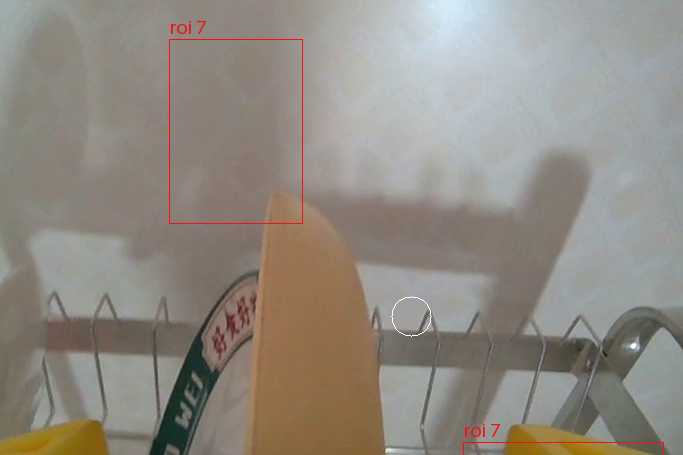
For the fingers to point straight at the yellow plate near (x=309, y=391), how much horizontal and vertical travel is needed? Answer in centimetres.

Approximately 0.1cm right and 1.3cm up.

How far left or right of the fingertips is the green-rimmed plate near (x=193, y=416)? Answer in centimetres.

Close to 5.6cm left.

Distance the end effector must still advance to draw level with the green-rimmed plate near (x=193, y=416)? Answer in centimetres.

About 12.5cm along the axis.

